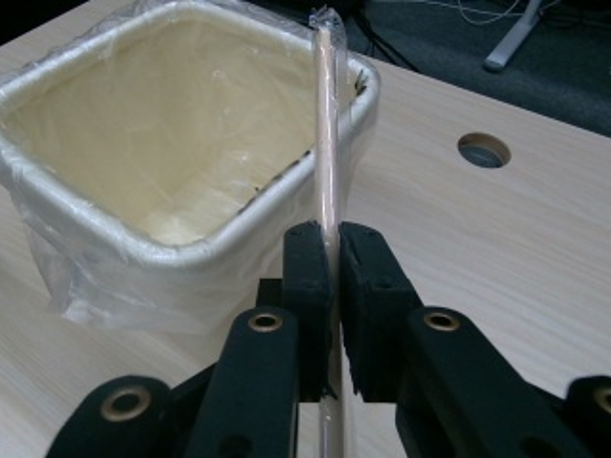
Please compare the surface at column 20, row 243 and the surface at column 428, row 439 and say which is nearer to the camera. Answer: the surface at column 428, row 439
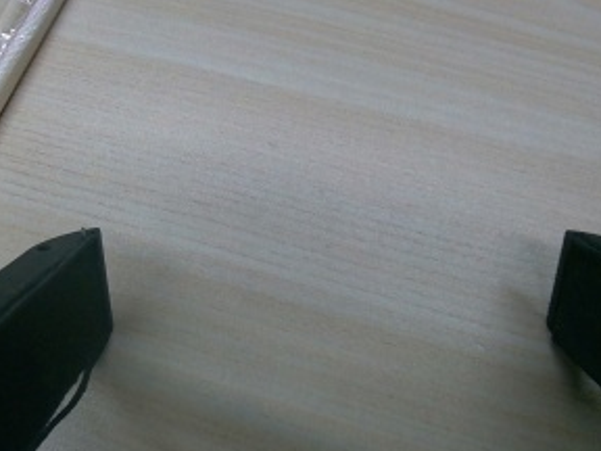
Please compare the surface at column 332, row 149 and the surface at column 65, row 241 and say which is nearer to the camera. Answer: the surface at column 65, row 241
